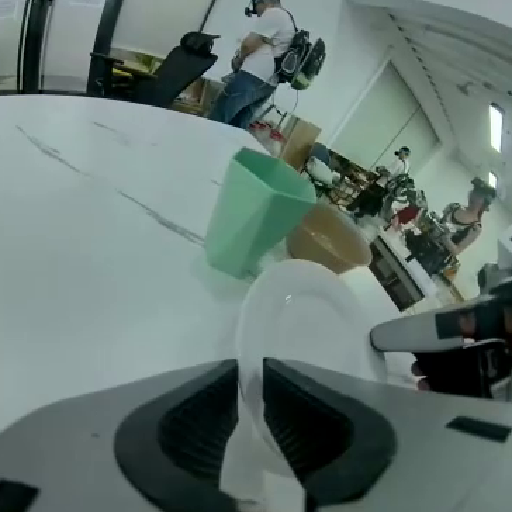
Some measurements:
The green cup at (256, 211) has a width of 5.8 centimetres.
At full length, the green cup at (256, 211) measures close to 10.6 centimetres.
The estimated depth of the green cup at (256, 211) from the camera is 13.2 centimetres.
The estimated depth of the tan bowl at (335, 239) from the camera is 28.2 centimetres.
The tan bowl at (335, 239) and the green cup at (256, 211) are 18.9 centimetres apart.
